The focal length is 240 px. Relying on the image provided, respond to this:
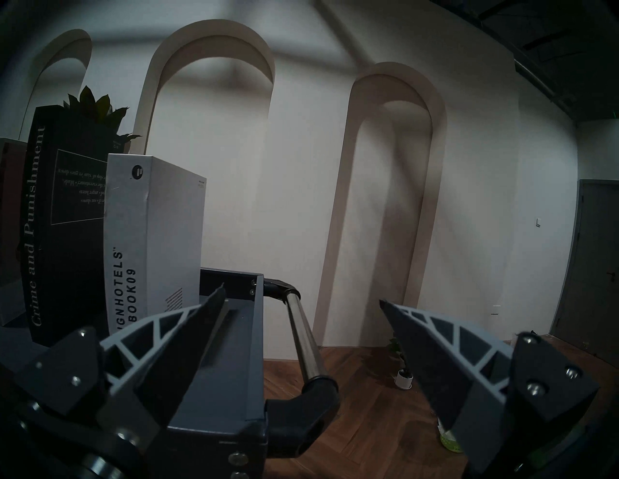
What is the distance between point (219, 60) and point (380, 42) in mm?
1167

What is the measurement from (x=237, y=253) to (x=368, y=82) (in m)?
1.657

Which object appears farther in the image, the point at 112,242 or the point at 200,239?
the point at 200,239

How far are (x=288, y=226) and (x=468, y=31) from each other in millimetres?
2423

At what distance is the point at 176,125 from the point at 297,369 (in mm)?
1857

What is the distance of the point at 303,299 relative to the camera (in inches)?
63.60

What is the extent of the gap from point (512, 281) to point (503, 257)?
0.679 m

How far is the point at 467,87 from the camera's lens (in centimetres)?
167.6

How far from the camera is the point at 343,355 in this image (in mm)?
1776

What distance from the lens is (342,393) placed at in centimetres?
133.9

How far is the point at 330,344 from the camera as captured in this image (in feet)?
6.221

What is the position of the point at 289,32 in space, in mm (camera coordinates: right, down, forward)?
(-110, -1371, 1382)

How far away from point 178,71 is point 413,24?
6.008 feet

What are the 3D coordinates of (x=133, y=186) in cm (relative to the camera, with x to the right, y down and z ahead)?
(-16.1, -4.8, 20.1)

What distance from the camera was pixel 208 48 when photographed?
1461 mm

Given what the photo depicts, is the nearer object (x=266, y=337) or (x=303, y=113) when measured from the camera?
(x=303, y=113)

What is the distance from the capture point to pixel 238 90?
1.544 metres

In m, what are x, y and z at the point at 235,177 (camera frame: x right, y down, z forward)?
(-0.493, -0.421, 1.615)

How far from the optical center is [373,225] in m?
1.848

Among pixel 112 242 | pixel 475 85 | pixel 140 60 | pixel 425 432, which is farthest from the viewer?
pixel 475 85

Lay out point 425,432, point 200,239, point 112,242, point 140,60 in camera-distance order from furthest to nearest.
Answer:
point 140,60 → point 425,432 → point 200,239 → point 112,242

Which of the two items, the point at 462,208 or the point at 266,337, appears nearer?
the point at 266,337

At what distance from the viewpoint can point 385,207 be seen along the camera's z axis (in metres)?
1.848
